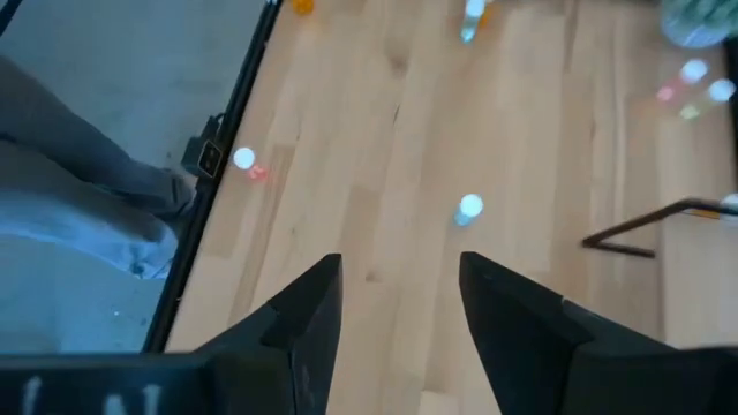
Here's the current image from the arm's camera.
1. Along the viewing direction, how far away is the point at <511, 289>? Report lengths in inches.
3.1 in.
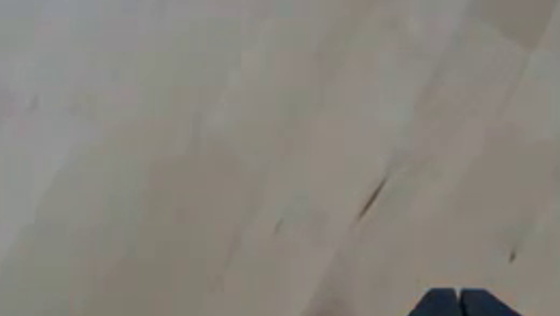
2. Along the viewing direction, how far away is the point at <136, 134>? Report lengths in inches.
14.4 in.
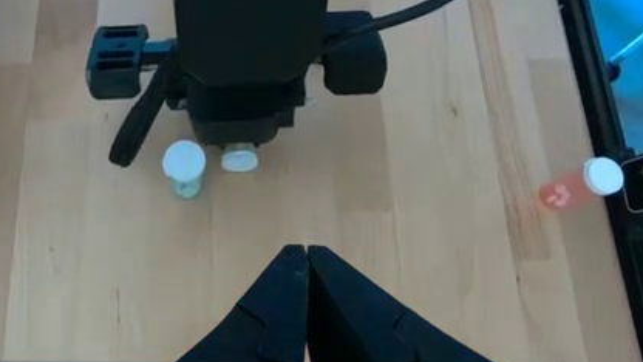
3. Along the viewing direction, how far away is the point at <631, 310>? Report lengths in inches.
17.0 in.
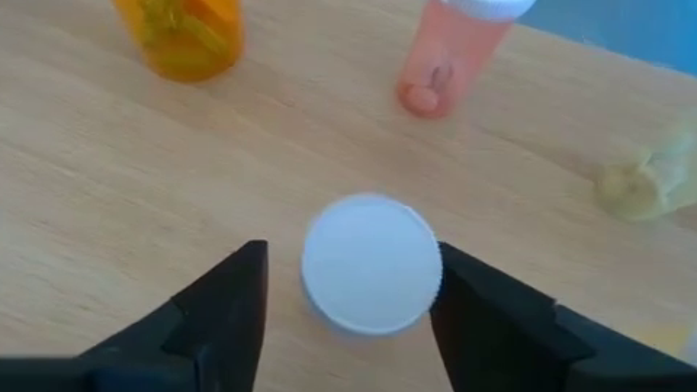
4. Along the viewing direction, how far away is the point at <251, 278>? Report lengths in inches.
3.3 in.
